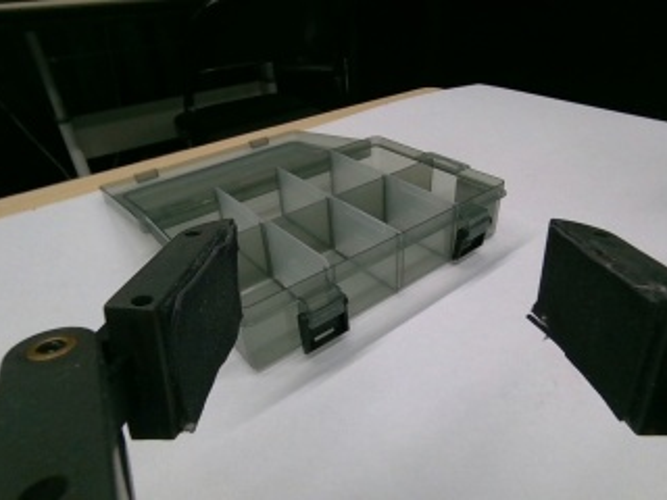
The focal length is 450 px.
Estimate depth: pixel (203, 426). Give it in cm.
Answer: About 20.0 centimeters from the camera.
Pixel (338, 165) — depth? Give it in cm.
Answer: Approximately 35.1 centimeters.
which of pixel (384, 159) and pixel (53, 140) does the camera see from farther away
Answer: Pixel (53, 140) is the farther one.
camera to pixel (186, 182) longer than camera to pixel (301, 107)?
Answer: No.
